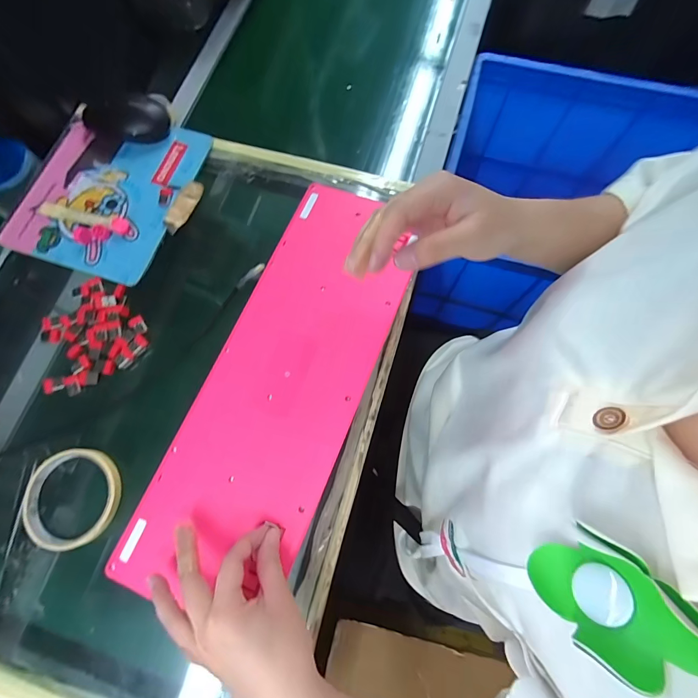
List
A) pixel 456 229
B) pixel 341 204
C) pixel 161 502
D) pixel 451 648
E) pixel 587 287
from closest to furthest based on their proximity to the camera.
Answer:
pixel 456 229, pixel 587 287, pixel 161 502, pixel 341 204, pixel 451 648

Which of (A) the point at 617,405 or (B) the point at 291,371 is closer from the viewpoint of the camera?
(A) the point at 617,405

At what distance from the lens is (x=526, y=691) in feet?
0.630

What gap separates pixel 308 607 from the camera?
313 mm

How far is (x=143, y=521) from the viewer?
313 millimetres

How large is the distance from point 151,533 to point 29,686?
6.59 inches

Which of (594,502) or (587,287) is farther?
(587,287)

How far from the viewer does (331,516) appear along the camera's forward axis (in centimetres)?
33.5

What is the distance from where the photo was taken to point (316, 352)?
13.68 inches

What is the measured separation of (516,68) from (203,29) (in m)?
0.581

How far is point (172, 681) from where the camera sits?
0.318 meters

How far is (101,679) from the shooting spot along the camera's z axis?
1.026ft

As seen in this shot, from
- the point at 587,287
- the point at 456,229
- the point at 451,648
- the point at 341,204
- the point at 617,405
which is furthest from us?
the point at 451,648

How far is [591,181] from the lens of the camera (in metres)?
0.828

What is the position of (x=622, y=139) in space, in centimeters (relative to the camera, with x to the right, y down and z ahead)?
(56.4, -43.1, 73.6)

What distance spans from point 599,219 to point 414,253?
182 millimetres

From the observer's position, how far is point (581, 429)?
0.666 ft

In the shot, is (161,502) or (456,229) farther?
(161,502)

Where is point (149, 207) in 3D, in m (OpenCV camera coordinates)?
(-0.240, -0.170, 0.430)

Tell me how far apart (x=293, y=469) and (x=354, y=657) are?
0.313 meters

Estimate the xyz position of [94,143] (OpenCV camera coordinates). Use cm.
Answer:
(-32.4, -26.2, 45.5)

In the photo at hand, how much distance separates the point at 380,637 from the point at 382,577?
0.066 m

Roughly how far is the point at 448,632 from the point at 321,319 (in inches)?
17.91
